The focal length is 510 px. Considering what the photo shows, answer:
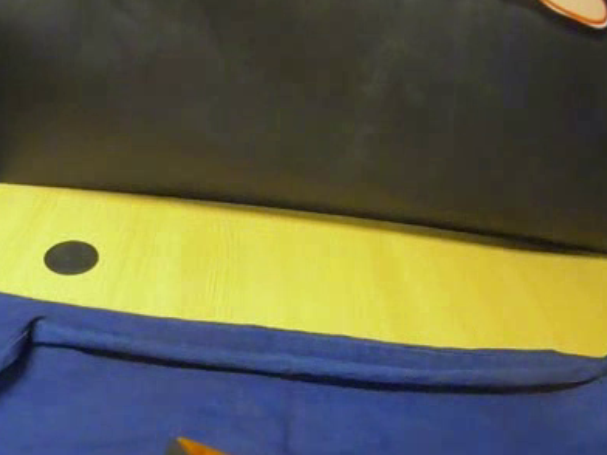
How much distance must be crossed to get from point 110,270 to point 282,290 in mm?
169

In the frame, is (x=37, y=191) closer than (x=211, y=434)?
No

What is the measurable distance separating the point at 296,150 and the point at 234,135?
2.65 inches

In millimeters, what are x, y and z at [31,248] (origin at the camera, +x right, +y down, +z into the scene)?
(-274, 24, 447)

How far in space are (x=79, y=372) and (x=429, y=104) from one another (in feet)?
1.44

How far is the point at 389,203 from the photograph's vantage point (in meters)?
0.58

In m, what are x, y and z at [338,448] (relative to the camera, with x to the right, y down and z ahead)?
(0.045, 0.184, 0.356)

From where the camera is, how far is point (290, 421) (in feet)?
1.20

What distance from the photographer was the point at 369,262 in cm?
54.6

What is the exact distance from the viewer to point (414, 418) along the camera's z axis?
39.6 centimetres

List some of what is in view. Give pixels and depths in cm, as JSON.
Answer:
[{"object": "jeans", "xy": [279, 423], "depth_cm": 36.2}]

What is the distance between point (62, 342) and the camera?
348mm

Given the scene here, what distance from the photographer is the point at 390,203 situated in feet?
1.89

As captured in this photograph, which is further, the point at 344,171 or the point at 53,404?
the point at 344,171

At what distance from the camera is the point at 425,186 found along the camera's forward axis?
1.851 ft

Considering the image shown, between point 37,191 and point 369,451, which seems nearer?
point 369,451

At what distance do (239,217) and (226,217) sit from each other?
0.01 metres

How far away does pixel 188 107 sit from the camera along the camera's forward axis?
476mm
